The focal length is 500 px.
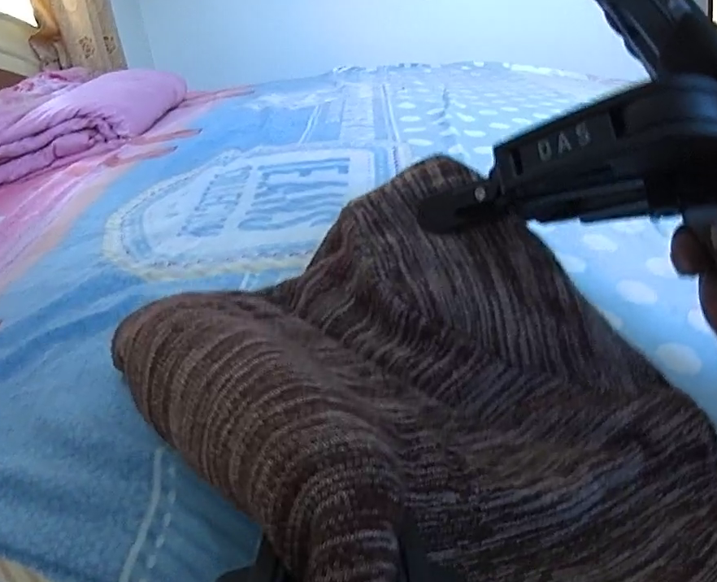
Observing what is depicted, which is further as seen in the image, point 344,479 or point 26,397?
point 26,397

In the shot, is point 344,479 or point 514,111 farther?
point 514,111

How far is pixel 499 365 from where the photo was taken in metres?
0.181

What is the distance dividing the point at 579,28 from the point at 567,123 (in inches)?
95.57

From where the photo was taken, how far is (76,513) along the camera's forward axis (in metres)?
0.176

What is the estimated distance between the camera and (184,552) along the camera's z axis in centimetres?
16.2

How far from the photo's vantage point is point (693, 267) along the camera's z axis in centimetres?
14.5

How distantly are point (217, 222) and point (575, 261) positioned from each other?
0.307 metres

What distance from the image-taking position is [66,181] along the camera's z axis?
2.144 ft

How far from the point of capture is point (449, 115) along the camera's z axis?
0.731 meters

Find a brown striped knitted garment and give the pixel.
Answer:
(434, 402)

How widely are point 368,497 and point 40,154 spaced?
100.2 centimetres

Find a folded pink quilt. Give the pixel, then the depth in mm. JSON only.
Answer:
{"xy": [60, 122], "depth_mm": 803}

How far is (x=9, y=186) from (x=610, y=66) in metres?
2.440

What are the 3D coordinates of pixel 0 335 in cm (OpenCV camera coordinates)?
(-27.2, 1.9, 30.9)

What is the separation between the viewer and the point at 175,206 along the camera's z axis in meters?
0.491

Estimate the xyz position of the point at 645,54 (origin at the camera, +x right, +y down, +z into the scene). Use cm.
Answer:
(9.1, -8.2, 12.9)

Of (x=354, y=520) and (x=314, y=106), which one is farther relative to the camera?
(x=314, y=106)

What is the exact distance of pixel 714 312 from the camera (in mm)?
136
